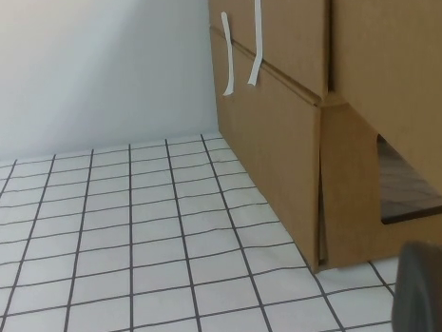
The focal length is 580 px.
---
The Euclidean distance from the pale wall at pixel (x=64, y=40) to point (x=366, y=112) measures 523 millimeters.
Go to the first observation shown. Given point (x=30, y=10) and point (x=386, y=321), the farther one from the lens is point (x=30, y=10).
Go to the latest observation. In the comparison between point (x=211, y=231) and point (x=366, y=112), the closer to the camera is point (x=366, y=112).
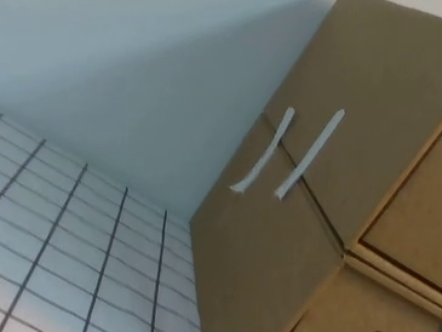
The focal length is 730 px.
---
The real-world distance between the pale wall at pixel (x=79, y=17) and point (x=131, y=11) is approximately 57 millimeters.
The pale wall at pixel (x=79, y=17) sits 807 millimeters from the camera.
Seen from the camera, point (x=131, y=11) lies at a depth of 801 millimeters.
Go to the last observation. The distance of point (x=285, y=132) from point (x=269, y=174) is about 51 millimeters.
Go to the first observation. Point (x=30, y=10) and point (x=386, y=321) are 589 millimeters apart.
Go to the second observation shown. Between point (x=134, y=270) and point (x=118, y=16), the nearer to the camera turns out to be point (x=134, y=270).
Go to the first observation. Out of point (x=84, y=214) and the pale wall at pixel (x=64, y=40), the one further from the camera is the pale wall at pixel (x=64, y=40).
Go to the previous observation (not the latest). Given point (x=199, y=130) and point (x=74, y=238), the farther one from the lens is point (x=199, y=130).
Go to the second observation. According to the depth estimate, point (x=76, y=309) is 527 millimeters from the camera.
